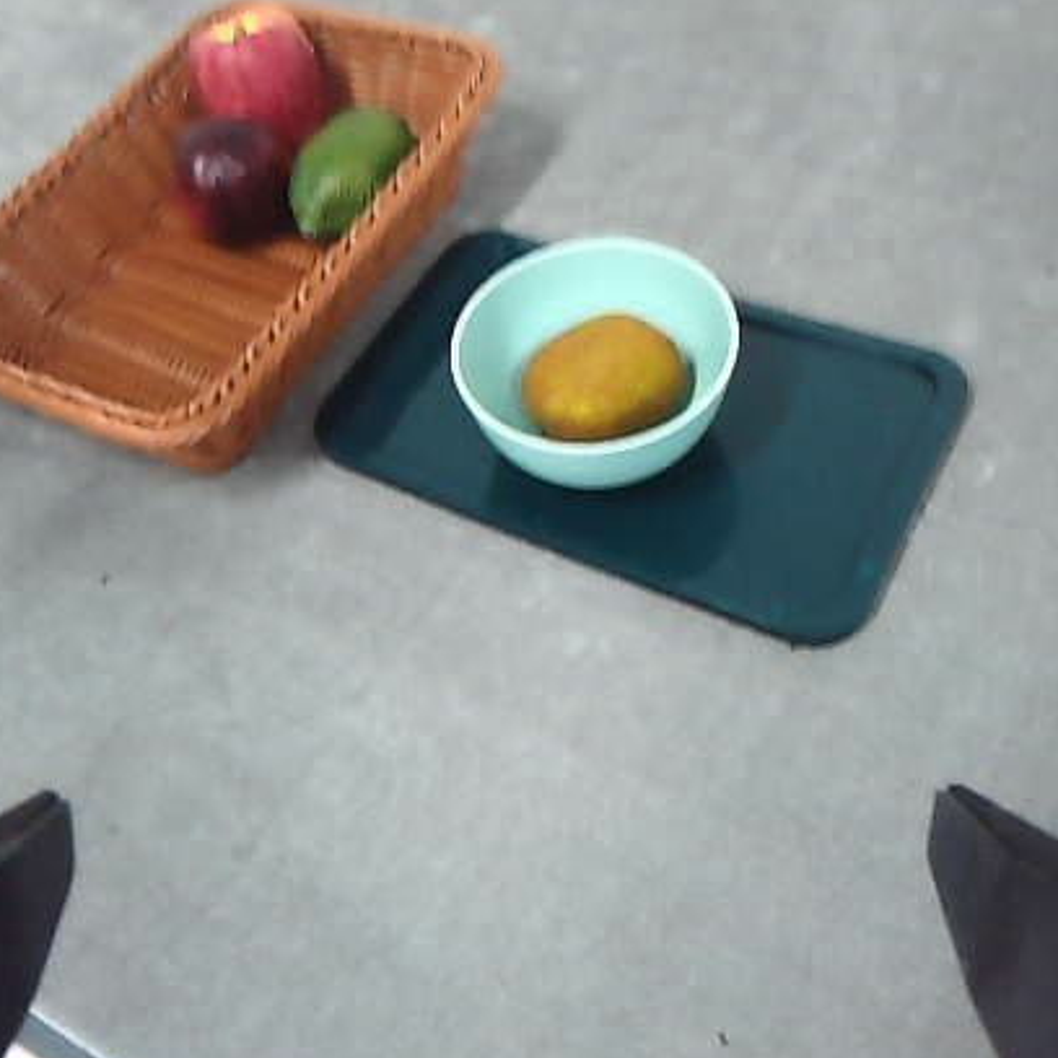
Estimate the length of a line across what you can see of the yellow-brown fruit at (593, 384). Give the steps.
Actual span ≈ 6.9 cm
Edges: (529, 417), (675, 344)
Apparent span = √((675 - 529)² + (417 - 344)²) = 163 px
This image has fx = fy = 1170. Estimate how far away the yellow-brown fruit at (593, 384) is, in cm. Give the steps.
Depth = focal length × actual span / apparent span = 1170 × 6.9 / 163 = 49.5 cm
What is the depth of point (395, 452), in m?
0.54
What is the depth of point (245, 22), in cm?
61.1
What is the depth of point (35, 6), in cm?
80.2
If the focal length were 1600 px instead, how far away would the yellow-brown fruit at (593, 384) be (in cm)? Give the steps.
Depth = focal length × actual span / apparent span = 1600 × 6.9 / 163 = 67.7 cm
